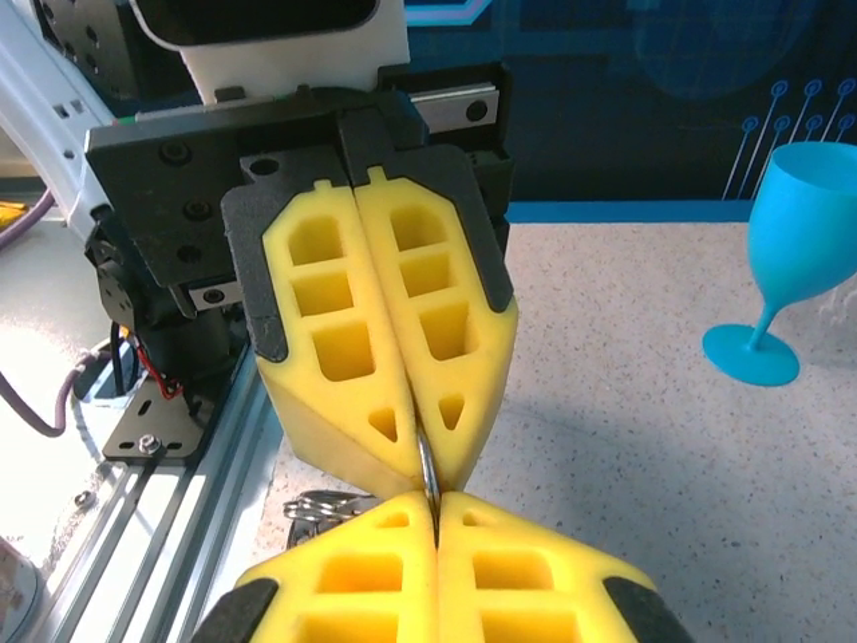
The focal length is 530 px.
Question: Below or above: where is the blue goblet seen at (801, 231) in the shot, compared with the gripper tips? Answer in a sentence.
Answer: The blue goblet seen at (801, 231) appears above the gripper tips in the shot.

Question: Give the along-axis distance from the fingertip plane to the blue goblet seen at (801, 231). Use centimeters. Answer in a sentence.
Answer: Ignoring sideways offset, the blue goblet seen at (801, 231) is ahead of the fingertips along the gripper's pointing direction by 25.5 cm.

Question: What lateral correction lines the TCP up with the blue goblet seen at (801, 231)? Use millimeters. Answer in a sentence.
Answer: To line the gripper up with the blue goblet seen at (801, 231), it needs to move 233 mm to the right.

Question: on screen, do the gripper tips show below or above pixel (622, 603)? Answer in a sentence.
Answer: In the frame, the gripper tips are above pixel (622, 603).

